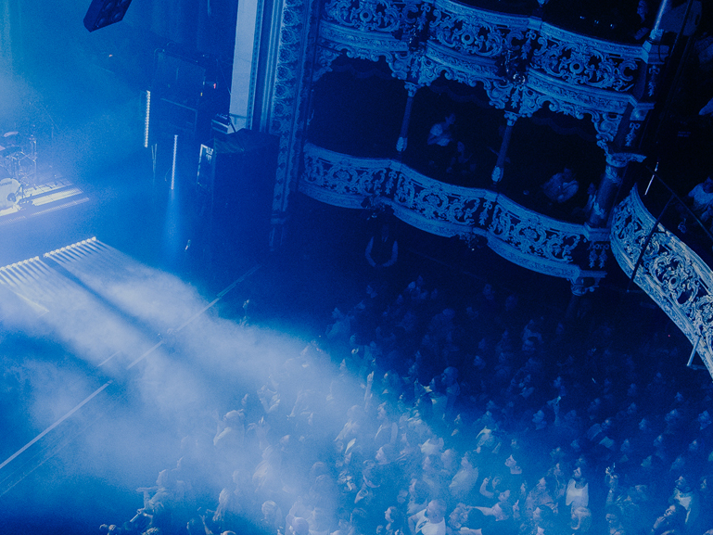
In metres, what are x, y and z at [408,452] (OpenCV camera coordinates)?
(0.58, 2.24, 9.20)

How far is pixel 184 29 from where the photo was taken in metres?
16.6

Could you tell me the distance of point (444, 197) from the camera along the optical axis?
1339 centimetres

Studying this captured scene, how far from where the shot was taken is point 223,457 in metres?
9.43

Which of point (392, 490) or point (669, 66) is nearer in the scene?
point (392, 490)

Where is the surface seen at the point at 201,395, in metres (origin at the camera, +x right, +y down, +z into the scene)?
(-2.40, 1.98, 11.20)

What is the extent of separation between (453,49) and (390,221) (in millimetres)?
3258

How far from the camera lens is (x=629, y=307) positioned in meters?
12.6

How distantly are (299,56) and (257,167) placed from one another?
208cm

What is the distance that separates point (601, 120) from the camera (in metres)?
11.7

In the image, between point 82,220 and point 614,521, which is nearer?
point 614,521

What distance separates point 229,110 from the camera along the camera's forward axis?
1427 centimetres

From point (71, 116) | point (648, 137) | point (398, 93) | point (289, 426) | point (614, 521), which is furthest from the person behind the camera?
point (71, 116)

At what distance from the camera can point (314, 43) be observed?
13364 mm

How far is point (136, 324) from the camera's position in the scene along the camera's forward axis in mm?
12430

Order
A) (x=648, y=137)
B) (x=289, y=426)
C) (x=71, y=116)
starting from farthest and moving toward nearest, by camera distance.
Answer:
(x=71, y=116)
(x=648, y=137)
(x=289, y=426)

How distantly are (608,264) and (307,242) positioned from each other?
17.9 feet

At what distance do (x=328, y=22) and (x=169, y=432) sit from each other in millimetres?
7494

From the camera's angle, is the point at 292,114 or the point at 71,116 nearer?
the point at 292,114

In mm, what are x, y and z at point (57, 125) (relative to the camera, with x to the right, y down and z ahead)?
(-7651, -3655, 18052)

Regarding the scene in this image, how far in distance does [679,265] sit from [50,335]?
9.16 metres

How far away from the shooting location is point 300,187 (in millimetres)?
14437

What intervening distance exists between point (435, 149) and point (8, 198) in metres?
8.96
